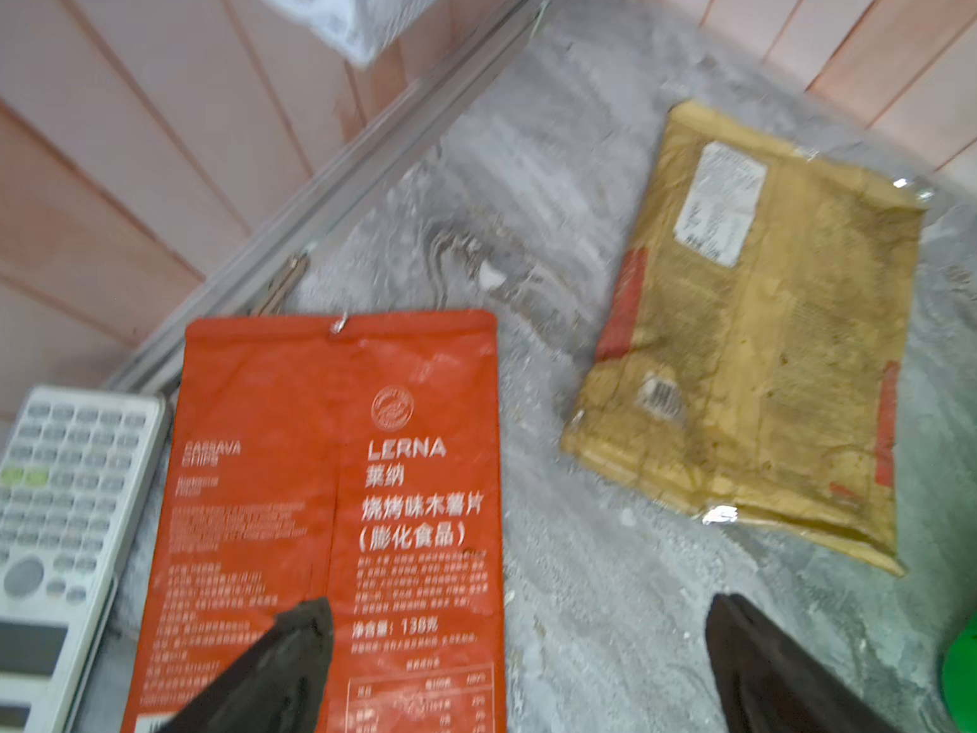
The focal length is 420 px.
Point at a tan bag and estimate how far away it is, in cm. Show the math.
Location: (739, 400)
Edge pixels: (617, 284), (896, 377)
Apparent size = sqrt((896 - 617)^2 + (377 - 284)^2) = 294 px
Real size ≈ 19.7 cm
Depth = focal length * real size / apparent size = 420 * 19.7 / 294 = 28.1 cm
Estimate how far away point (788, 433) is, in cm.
26.7
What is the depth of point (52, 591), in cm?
21.4
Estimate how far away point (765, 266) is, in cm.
29.7
